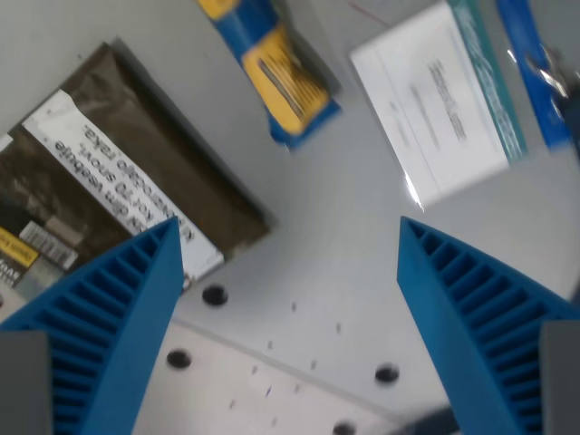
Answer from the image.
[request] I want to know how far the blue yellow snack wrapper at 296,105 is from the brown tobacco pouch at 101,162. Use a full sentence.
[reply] The estimated distance from the brown tobacco pouch at 101,162 to the blue yellow snack wrapper at 296,105 is 0.128 m.
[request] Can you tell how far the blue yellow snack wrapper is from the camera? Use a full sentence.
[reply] From the lens, the blue yellow snack wrapper is about 0.296 m away.
